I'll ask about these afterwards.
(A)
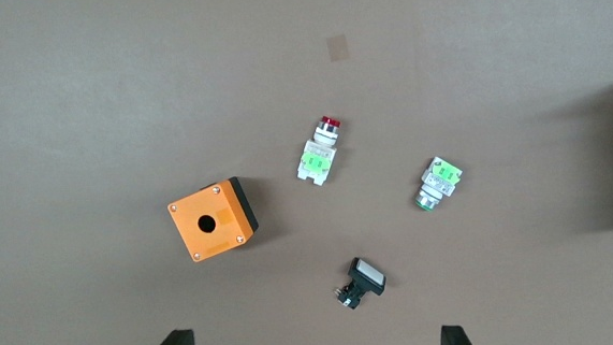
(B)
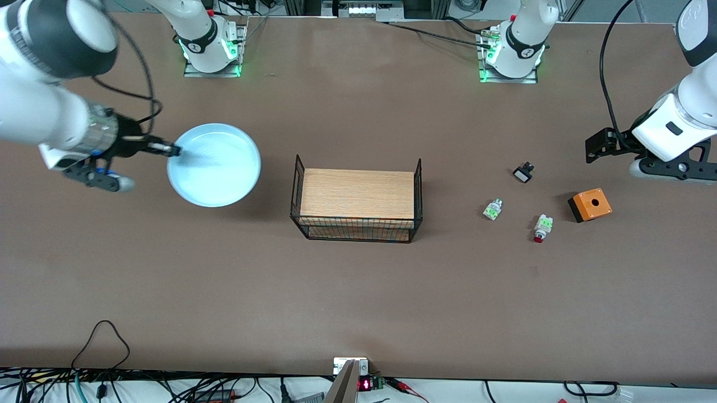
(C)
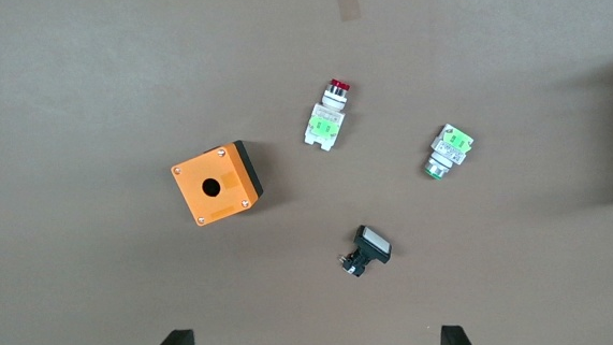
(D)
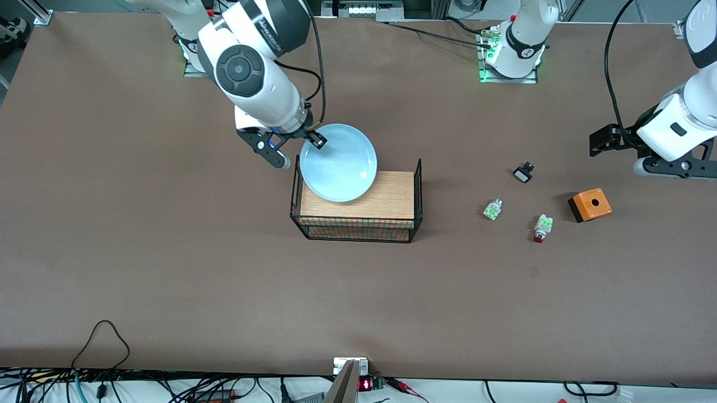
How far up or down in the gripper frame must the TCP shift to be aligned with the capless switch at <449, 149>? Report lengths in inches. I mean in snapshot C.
Up 2.7 inches
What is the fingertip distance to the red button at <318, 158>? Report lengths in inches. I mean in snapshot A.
14.0 inches
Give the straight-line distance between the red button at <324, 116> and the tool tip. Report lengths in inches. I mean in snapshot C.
14.0 inches
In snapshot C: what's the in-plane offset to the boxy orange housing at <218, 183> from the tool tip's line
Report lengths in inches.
Left 5.6 inches / up 1.1 inches
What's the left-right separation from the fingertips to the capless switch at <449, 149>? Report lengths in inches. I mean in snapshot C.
Right 5.2 inches
